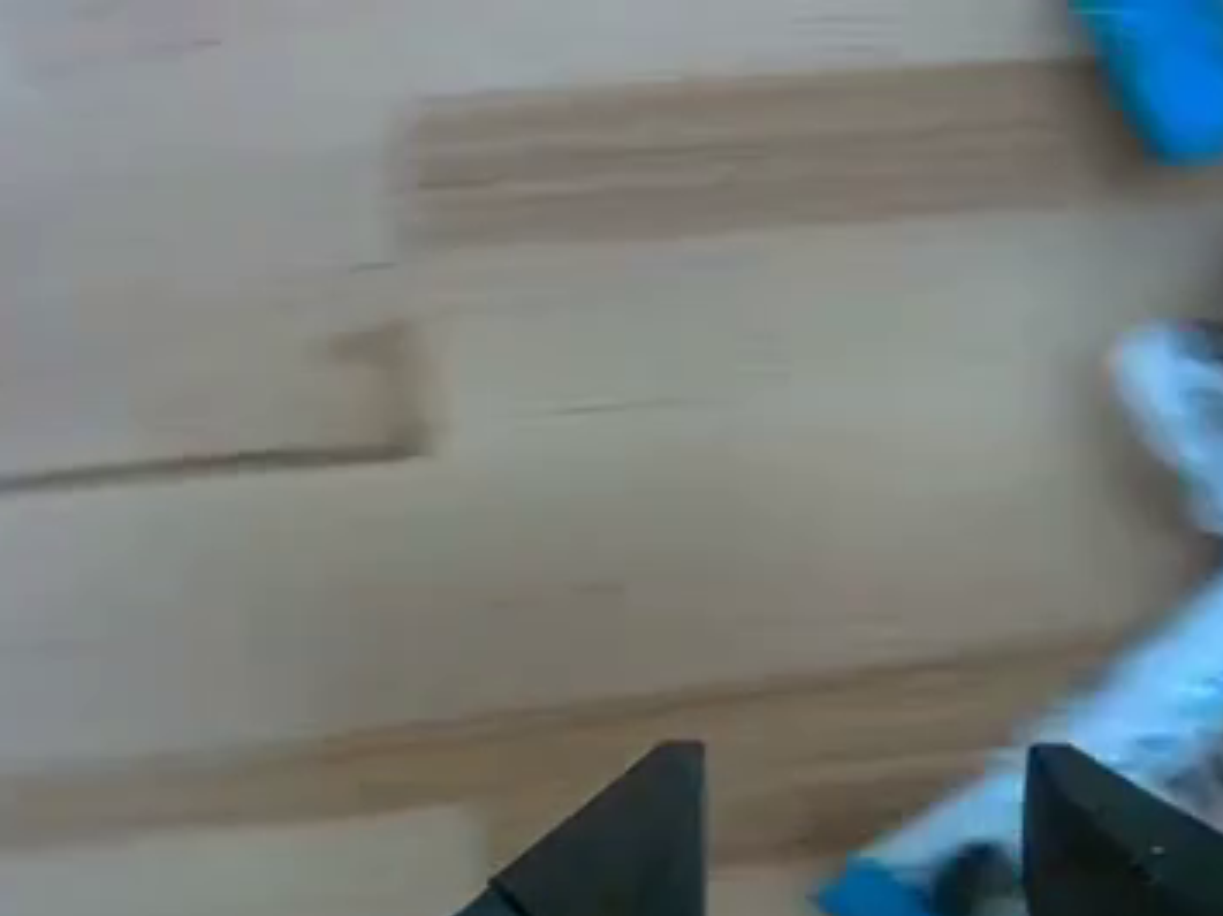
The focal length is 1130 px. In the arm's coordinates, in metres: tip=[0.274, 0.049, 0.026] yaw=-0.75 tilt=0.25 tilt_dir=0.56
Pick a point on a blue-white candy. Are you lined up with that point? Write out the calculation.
Blue-white candy: pixel (1203, 734)
Where the gripper would land: (847, 724)
Error right in the image ≈ 0.042 m
Error up in the image ≈ 0.001 m
Image right, in the arm's axes = (cos(yaw), sin(yaw)) = (cos(-0.75), sin(-0.75)) = (0.732, -0.682)
Image up, in the arm's axes = (-sin(yaw), cos(yaw)) = (0.682, 0.732)
Move = error right · image right + error up · image up = 0.042 · (0.732, -0.682) + 0.001 · (0.682, 0.732) = (0.031, -0.028) m
Goal = tip + move = (0.274, 0.049) + (0.031, -0.028) = (0.305, 0.021) m
Length of the move = √(0.031² + (-0.028)²) = 0.042 m
Lined up (within 0.02 m)? 0.042 ≥ 0.02, so no
